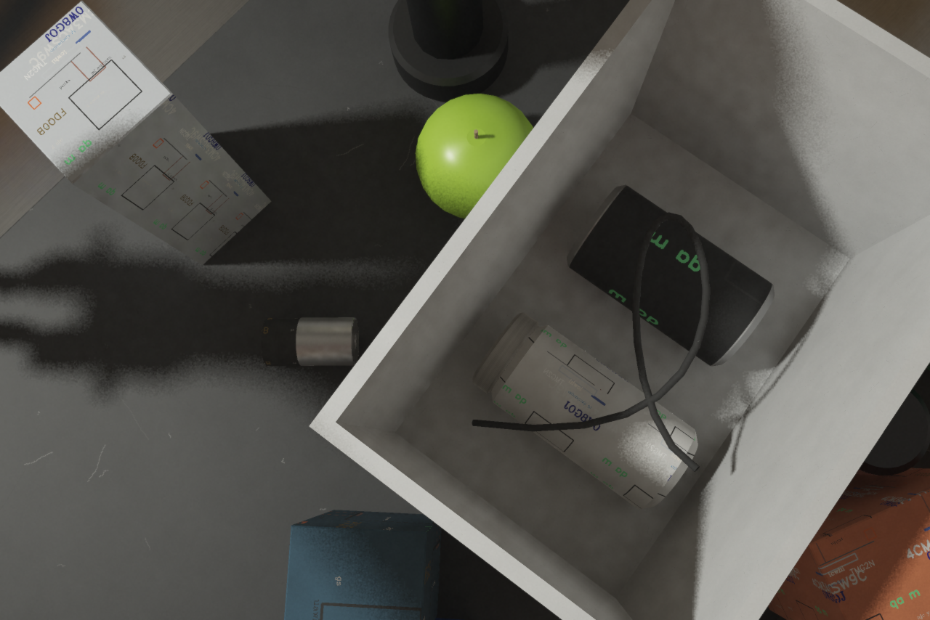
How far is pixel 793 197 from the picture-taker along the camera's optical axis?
57.1 cm

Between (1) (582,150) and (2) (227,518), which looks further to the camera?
(2) (227,518)

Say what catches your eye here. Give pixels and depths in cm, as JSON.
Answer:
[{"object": "box", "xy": [126, 136], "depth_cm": 43.2}, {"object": "battery", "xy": [310, 341], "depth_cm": 57.0}]

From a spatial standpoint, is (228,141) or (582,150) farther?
(228,141)

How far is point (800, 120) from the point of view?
0.49m

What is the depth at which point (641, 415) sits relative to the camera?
52.6 centimetres

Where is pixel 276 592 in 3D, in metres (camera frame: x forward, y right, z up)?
(0.577, -0.127, -0.190)

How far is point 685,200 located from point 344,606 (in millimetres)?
356

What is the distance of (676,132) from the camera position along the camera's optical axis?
59.8 centimetres

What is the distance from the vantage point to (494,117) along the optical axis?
54.6 centimetres

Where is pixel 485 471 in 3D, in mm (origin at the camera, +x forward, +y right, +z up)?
(581, 14, -110)

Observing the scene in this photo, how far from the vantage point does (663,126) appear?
603 millimetres

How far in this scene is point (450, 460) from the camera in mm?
583

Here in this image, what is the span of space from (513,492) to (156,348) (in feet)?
0.89

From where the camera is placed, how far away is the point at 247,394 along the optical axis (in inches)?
23.59

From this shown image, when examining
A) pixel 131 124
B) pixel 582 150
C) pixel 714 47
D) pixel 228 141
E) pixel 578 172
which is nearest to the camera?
pixel 131 124

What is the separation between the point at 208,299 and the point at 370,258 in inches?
4.70

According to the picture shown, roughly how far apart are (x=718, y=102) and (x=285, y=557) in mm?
409
